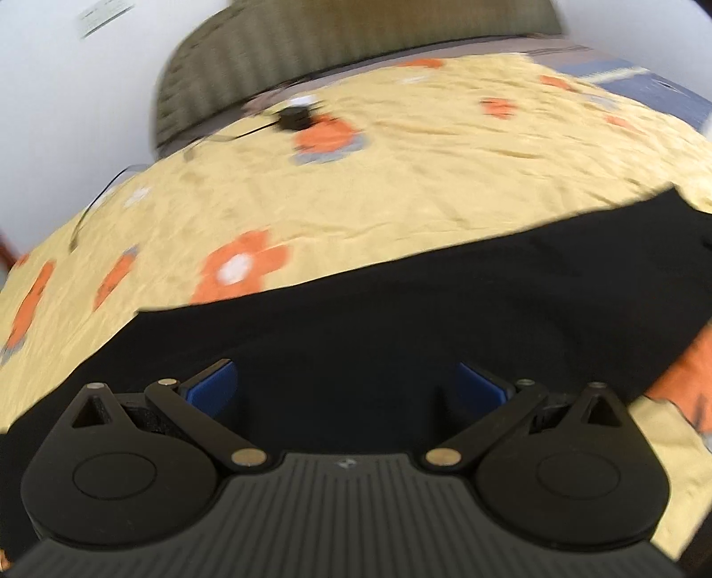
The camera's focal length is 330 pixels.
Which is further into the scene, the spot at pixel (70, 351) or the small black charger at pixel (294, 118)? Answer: The more distant is the small black charger at pixel (294, 118).
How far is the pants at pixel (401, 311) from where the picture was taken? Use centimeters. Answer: Maybe 19.9 cm.
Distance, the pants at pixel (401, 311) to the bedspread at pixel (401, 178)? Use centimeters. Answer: About 15.7 cm.
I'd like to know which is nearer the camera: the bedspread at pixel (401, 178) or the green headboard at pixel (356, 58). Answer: The bedspread, it seems.
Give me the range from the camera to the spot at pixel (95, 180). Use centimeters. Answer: I'd estimate 84.4 cm.
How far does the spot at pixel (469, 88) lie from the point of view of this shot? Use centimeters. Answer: Maybe 46.4 cm.
